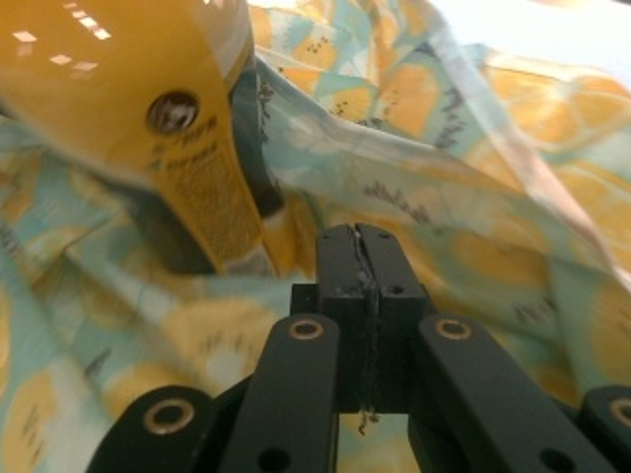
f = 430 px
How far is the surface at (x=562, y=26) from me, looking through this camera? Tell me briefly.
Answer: Roughly 10.6 inches.
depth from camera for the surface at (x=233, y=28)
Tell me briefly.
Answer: About 3.6 inches.
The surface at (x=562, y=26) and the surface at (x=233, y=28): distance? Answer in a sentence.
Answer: The distance is about 10.4 inches.
